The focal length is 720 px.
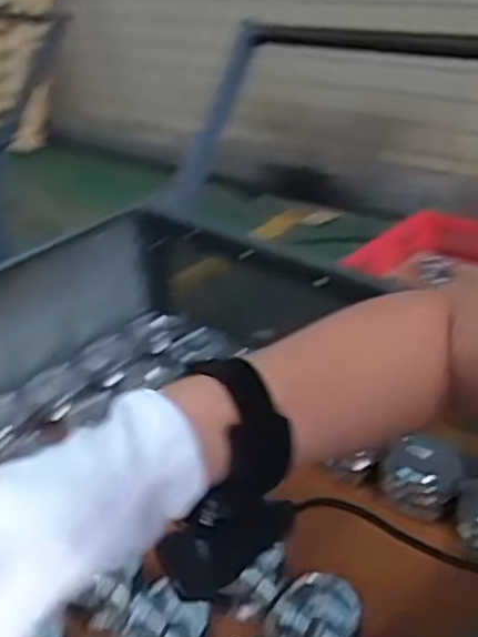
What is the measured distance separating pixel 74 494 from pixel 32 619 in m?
0.04

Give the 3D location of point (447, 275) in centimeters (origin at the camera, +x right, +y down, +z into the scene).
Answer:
(58.0, -12.0, 200.0)

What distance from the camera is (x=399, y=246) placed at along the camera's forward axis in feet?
6.76

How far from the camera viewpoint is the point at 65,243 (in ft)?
3.33

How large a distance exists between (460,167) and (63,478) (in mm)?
2406

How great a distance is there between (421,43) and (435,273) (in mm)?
1177

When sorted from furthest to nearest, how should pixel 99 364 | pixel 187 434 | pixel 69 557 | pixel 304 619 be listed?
pixel 99 364
pixel 304 619
pixel 187 434
pixel 69 557

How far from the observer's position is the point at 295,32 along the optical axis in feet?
3.33

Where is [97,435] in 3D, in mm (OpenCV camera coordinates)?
(-58, 47, 293)

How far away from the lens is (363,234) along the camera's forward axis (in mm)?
2340

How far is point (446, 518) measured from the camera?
2.528ft

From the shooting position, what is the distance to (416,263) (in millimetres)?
2022

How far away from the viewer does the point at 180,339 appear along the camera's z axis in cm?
103.6

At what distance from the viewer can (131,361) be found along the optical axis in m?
1.05

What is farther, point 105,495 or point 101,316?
point 101,316

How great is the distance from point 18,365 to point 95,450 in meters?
0.75

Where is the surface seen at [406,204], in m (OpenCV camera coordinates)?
(0.591, -0.402, 2.519)

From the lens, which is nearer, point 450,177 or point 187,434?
point 187,434

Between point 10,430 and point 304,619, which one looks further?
point 10,430

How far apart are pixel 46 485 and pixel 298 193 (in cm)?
251.4

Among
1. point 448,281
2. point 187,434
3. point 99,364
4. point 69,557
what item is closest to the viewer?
point 69,557

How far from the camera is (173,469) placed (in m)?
0.29

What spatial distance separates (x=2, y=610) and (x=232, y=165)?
8.643ft
